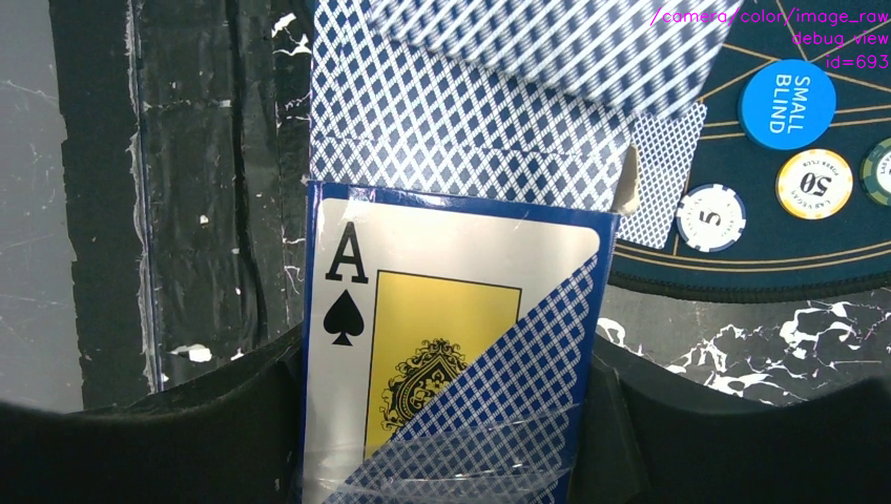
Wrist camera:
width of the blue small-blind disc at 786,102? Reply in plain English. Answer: 0.052 metres wide.
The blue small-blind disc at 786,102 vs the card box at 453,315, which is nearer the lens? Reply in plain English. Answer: The card box is the nearer one.
